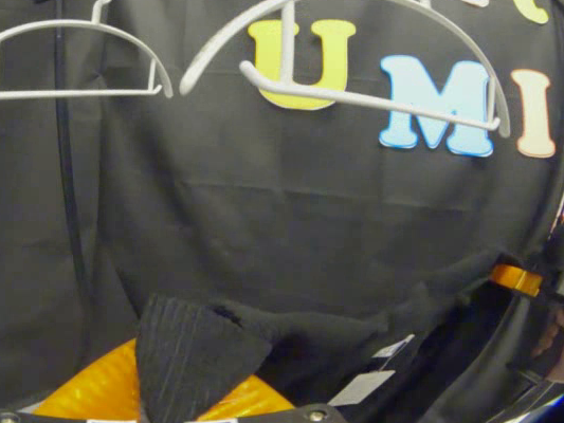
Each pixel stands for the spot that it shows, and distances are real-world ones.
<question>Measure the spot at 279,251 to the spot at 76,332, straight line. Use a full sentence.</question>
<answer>From the spot at 279,251 to the spot at 76,332 it is 791 millimeters.</answer>
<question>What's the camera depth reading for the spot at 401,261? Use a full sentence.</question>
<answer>The spot at 401,261 lies at roughly 1017 millimeters from the camera.</answer>
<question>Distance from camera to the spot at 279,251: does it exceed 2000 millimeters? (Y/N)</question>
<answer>N</answer>
